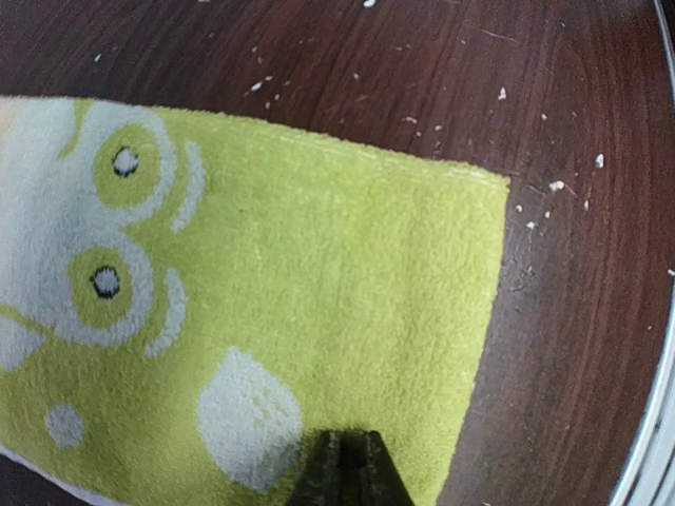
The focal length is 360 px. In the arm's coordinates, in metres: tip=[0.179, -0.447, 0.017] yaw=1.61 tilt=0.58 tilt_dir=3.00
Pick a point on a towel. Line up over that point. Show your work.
Towel: pixel (228, 287)
Spot straight below the gripper: (350, 447)
Error right in the picture ≈ -0.033 m
Error up in the picture ≈ 0.046 m
Picture right, in the arm's axes = (cos(yaw), sin(yaw)) = (cos(1.61), sin(1.61)) = (-0.039, 0.999)
Picture up, in the arm's axes = (-sin(yaw), cos(yaw)) = (-0.999, -0.039)
Move = error right * picture right + error up * picture up = -0.033 * (-0.039, 0.999) + 0.046 * (-0.999, -0.039) = (-0.045, -0.035) m
New position = tip + move = (0.179, -0.447) + (-0.045, -0.035) = (0.134, -0.482) m
Distance to move = sqrt((-0.045)^2 + (-0.035)^2) = 0.057 m
Lined up to begin with (within 0.02 m)? 0.057 >= 0.02, so no
